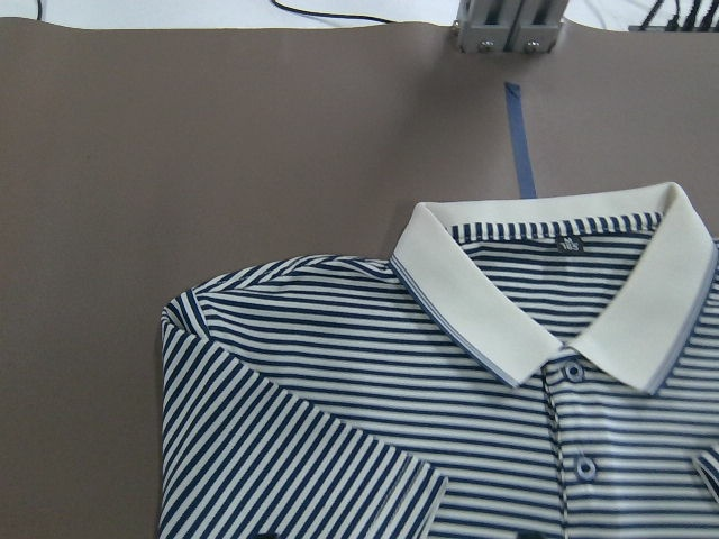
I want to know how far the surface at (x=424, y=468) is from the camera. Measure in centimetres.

25.5 centimetres.

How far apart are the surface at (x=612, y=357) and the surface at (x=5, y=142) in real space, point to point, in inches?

15.3 inches.

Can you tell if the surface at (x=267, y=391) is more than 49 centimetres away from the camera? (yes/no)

No.

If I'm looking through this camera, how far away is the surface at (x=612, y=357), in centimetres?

27.9 centimetres.

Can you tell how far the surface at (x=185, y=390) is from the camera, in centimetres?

26.6 centimetres.

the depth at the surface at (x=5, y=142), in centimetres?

33.4 centimetres.

